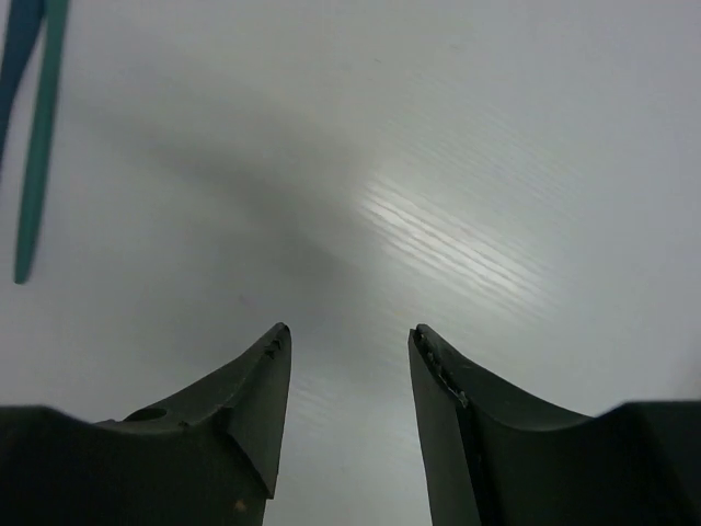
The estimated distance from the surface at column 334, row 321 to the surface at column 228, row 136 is 10.4 cm.
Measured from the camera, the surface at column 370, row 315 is 22.1 cm away.
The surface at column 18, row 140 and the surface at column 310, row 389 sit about 18.4 cm from each other.
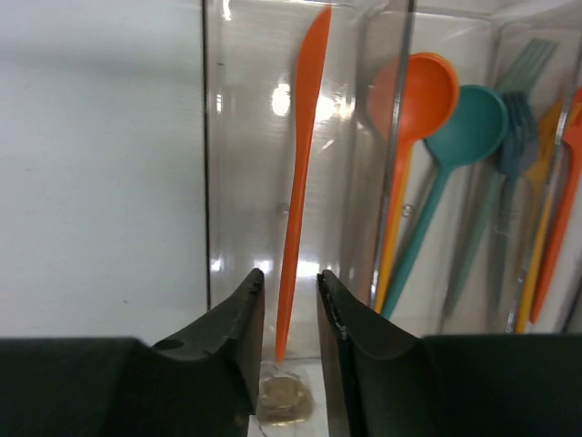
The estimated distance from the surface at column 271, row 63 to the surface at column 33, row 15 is 11.3 cm.
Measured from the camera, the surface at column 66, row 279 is 20.9 cm away.
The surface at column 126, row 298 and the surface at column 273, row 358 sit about 10.1 cm from each other.
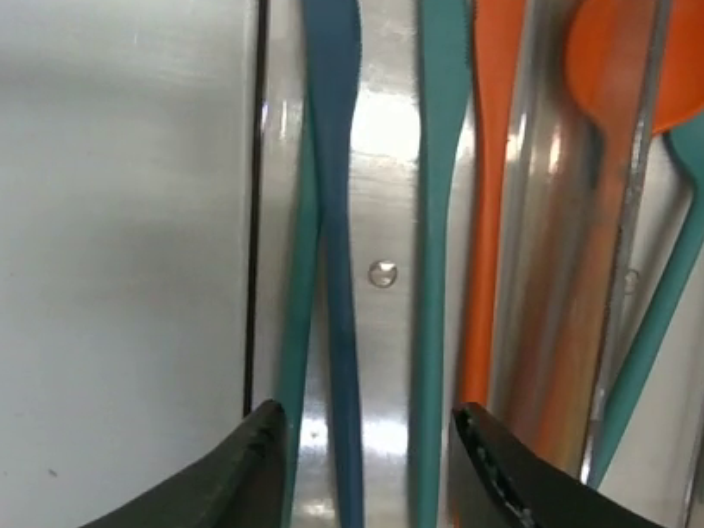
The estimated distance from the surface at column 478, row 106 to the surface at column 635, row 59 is 5.3 cm.
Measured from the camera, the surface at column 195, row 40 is 17.5 cm away.
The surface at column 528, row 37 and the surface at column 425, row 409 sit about 11.0 cm from each other.
